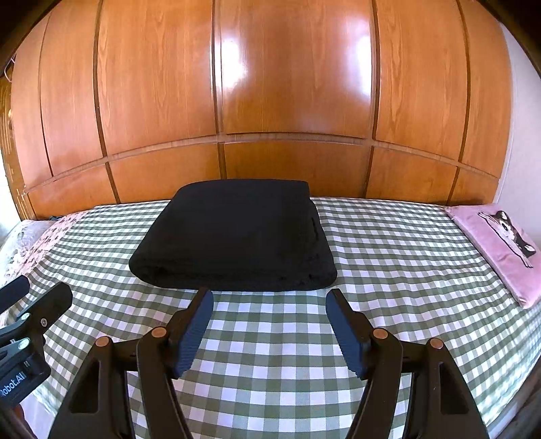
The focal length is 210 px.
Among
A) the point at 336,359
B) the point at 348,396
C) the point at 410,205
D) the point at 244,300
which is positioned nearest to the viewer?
the point at 348,396

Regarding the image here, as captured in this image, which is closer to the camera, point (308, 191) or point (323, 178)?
point (308, 191)

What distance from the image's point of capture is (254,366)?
0.177m

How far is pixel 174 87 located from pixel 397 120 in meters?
0.563

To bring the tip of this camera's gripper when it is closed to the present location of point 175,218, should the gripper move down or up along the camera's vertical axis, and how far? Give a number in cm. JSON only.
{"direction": "up", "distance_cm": 5.6}

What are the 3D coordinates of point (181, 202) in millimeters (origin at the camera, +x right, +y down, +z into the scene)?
(-159, -52, 353)

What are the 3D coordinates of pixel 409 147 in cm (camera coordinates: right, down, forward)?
(39.0, -22.9, 43.6)

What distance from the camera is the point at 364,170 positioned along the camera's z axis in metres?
0.488

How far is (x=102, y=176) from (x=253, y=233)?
58.3 centimetres

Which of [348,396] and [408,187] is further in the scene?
[408,187]

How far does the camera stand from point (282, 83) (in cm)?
37.4

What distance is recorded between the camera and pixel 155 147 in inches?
17.98

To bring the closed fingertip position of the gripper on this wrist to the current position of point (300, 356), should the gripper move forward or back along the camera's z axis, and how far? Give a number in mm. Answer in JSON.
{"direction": "forward", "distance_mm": 56}

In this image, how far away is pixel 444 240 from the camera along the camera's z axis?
341 mm

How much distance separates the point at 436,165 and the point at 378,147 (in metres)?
0.226

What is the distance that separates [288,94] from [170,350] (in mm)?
487

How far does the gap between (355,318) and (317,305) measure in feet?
0.571

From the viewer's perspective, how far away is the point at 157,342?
0.207 ft

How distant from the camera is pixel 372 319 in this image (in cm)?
20.9

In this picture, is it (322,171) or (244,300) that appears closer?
(244,300)

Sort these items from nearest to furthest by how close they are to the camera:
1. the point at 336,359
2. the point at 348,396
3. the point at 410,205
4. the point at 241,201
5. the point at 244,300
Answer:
the point at 348,396
the point at 336,359
the point at 244,300
the point at 241,201
the point at 410,205

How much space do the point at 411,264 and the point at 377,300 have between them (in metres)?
0.124

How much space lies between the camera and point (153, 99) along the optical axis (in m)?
0.378

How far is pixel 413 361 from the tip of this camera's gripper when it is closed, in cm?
9.6

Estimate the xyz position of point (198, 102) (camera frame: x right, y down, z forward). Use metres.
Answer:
(-0.161, -0.301, 0.395)

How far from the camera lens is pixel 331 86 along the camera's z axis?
0.371 metres

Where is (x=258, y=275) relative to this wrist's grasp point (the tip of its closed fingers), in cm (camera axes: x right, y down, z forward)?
(-1.2, 1.9, 11.9)
